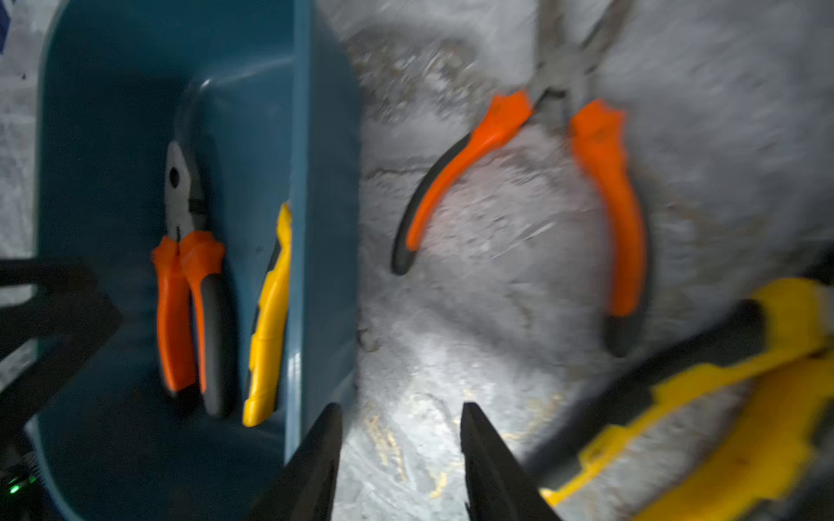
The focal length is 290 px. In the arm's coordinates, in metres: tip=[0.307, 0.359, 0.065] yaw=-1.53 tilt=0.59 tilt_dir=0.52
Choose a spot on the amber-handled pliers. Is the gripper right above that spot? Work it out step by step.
Amber-handled pliers: pixel (189, 252)
Going straight down, the gripper lands at: (437, 369)
Error right in the picture ~ -0.152 m
Error up in the picture ~ 0.056 m
Picture right, in the arm's axes = (cos(yaw), sin(yaw)) = (cos(-1.53), sin(-1.53)) = (0.041, -0.999)
Picture up, in the arm's axes = (-sin(yaw), cos(yaw)) = (0.999, 0.041)
Move = error right * picture right + error up * picture up = -0.152 * (0.041, -0.999) + 0.056 * (0.999, 0.041) = (0.050, 0.154) m
New position = tip + move = (0.307, 0.359) + (0.050, 0.154) = (0.357, 0.513) m
Distance to move = sqrt(0.050**2 + 0.154**2) = 0.162 m
Lined up (within 0.02 m)? 0.162 >= 0.02, so no
